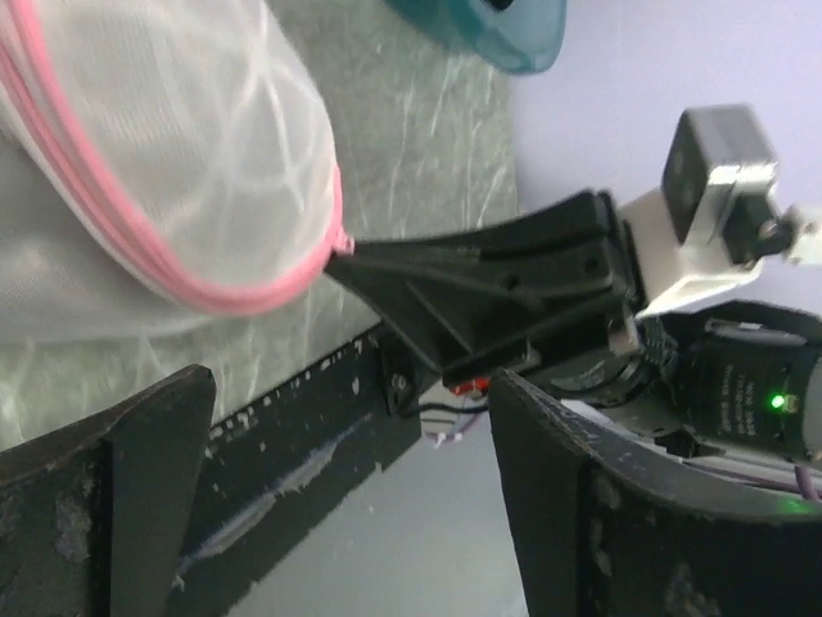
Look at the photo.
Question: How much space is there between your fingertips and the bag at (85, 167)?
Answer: I'd put it at 8.9 centimetres.

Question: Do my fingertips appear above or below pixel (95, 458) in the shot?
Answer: The fingertips appear above pixel (95, 458) in the shot.

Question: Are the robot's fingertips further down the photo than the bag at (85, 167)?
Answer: Yes.

